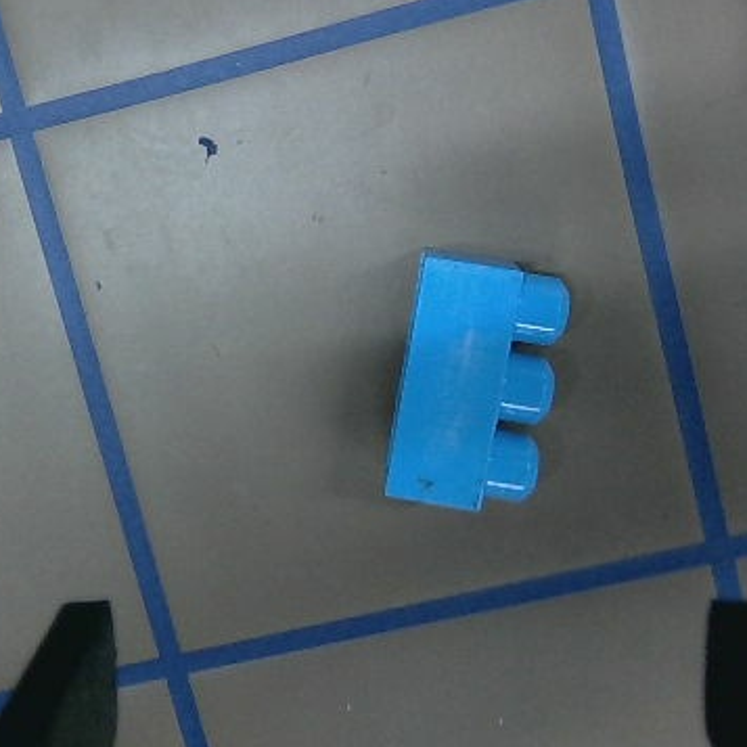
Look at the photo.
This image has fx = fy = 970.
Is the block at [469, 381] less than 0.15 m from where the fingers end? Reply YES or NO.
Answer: NO
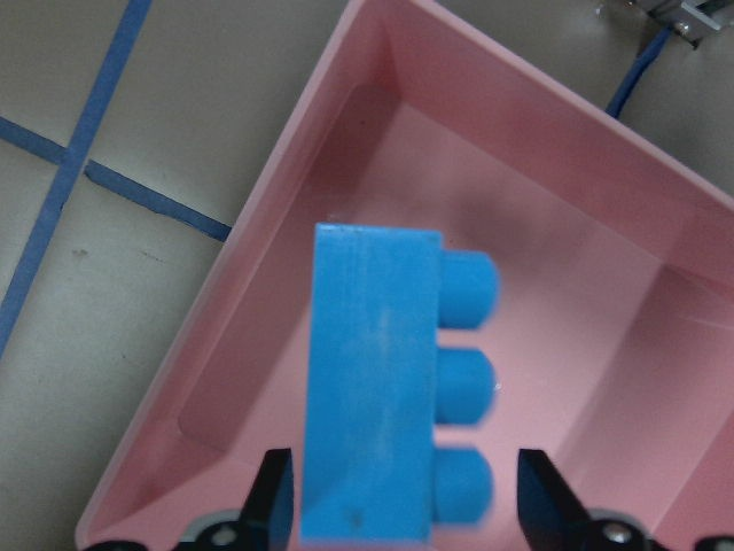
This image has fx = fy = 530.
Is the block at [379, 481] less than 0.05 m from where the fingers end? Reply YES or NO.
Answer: YES
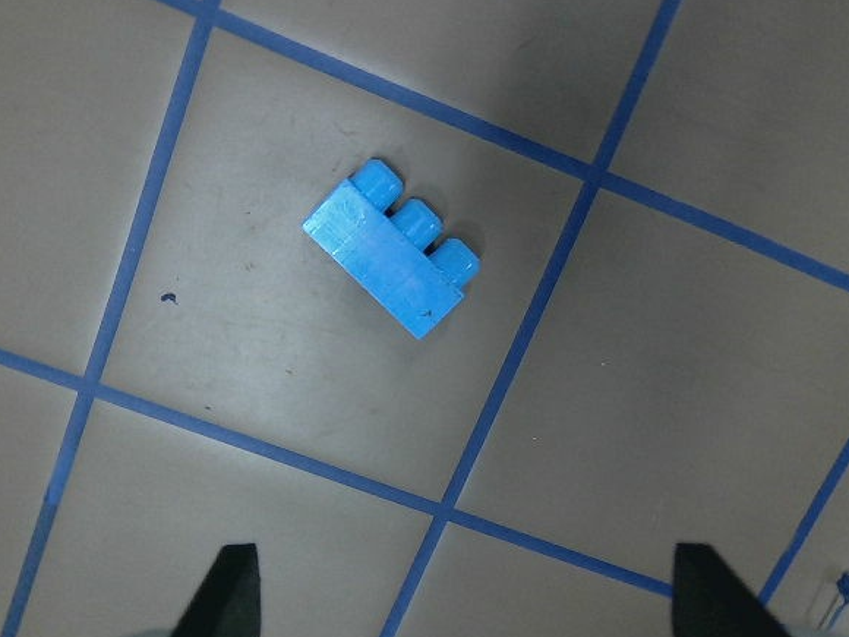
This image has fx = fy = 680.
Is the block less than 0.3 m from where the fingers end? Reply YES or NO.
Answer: YES
